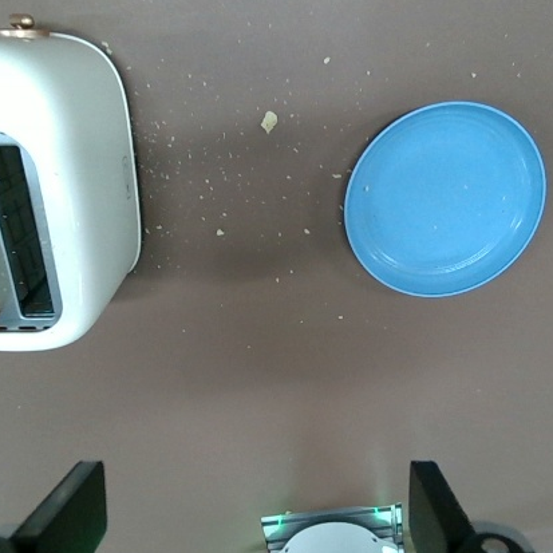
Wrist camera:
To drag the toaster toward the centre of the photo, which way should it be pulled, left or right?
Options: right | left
right
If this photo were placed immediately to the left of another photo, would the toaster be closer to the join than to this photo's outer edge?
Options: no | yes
no
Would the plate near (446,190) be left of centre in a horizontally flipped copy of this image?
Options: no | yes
yes
